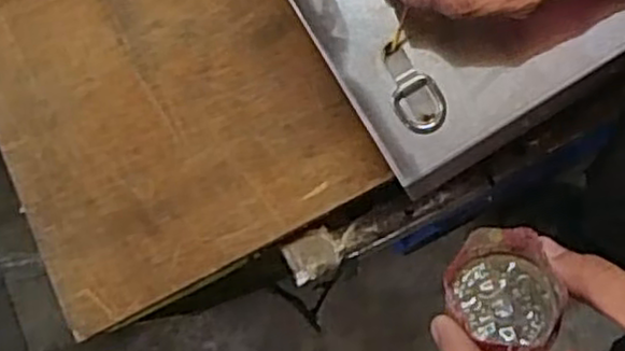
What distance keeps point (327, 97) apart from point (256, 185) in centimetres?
9.0

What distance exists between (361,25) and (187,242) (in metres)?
0.241

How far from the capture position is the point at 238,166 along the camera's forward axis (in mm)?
612

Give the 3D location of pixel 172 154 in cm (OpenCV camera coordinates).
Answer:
(-10.9, -1.9, 62.2)

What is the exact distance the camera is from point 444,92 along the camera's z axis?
0.471m

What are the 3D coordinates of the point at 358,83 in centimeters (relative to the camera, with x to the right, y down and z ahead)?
(3.0, -5.9, 47.1)

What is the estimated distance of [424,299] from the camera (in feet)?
4.448

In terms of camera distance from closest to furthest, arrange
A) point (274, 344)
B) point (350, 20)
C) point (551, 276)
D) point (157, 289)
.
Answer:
point (551, 276), point (350, 20), point (157, 289), point (274, 344)

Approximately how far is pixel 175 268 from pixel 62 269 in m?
0.089

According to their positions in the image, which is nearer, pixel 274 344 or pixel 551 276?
pixel 551 276

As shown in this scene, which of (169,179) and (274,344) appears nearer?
(169,179)

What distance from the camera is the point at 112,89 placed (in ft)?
2.105

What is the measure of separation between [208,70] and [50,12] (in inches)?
5.84

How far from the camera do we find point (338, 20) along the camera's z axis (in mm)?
461

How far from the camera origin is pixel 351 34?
46.7 centimetres

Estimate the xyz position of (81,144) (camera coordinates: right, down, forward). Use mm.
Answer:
(-184, -27, 638)

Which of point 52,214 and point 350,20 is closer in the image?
point 350,20

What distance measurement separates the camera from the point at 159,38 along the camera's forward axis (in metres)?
0.640

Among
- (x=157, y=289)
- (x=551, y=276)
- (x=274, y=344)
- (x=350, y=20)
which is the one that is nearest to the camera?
(x=551, y=276)

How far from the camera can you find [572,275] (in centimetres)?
32.8

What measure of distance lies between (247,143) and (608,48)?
290 mm

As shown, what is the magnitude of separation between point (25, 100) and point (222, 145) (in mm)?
173

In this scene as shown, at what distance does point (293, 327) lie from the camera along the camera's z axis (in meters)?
1.405
